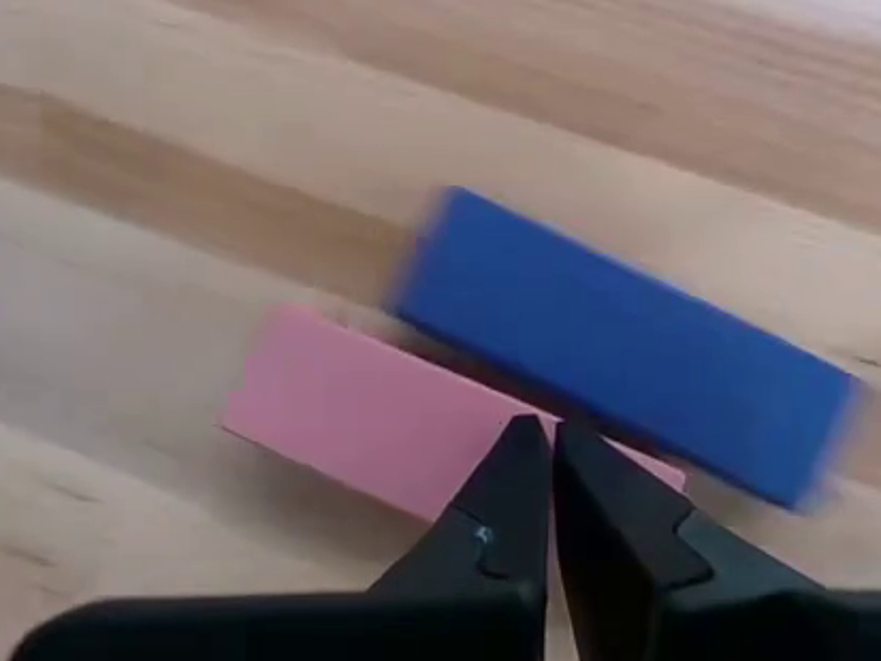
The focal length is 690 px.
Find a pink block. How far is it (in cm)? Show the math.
Position in the image: (361, 421)
Opposite edges: (357, 489), (415, 356)
Size in the image = sqrt((415 - 357)**2 + (489 - 356)**2) = 145 px
Real size ~ 2.2 cm
Depth = focal length * real size / size in the image = 690 * 2.2 / 145 = 10.5 cm
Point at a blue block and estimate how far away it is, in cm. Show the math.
Position in the image: (623, 346)
Opposite edges: (419, 245), (830, 448)
Size in the image = sqrt((830 - 419)**2 + (448 - 245)**2) = 458 px
Real size ~ 6.9 cm
Depth = focal length * real size / size in the image = 690 * 6.9 / 458 = 10.4 cm
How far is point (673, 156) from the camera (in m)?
0.120
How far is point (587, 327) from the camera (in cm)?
10.5
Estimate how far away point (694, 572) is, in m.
0.062
